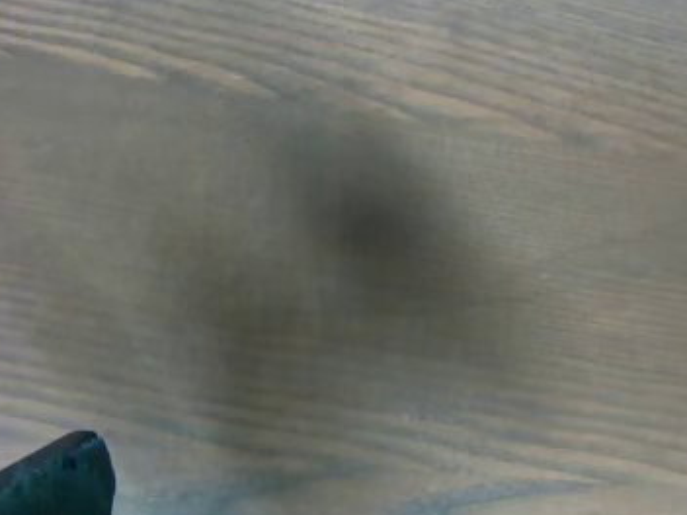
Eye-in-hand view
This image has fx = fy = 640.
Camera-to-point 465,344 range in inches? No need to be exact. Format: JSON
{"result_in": 12}
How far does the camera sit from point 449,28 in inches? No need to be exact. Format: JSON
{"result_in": 15}
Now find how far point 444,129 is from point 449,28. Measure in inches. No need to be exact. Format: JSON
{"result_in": 3}
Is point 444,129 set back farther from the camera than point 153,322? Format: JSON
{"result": true}
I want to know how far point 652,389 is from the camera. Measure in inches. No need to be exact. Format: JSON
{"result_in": 12}
